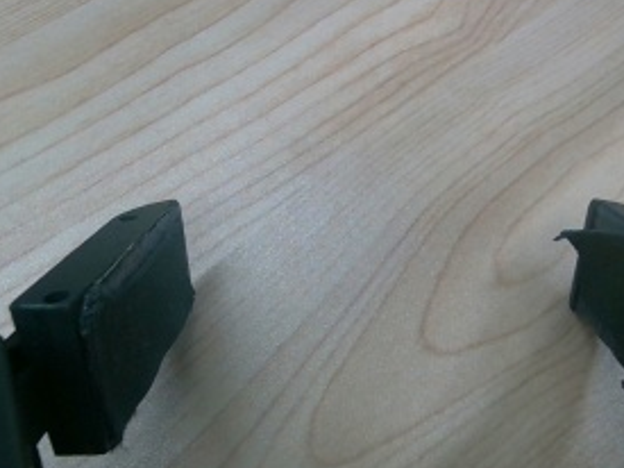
(1) Tell me which of point [28, 30] and point [443, 135] sits nearer to the lens.
Solution: point [443, 135]
(2) Tell me which of point [78, 92] and point [228, 303] sits nearer to the lens.
Solution: point [228, 303]
(3) For this image, determine the depth of point [348, 264]. (in millimeters) Leave out the unit.
Solution: 112
(4) distance from camera to point [420, 373] in millimeters? Leave out the unit.
Solution: 102
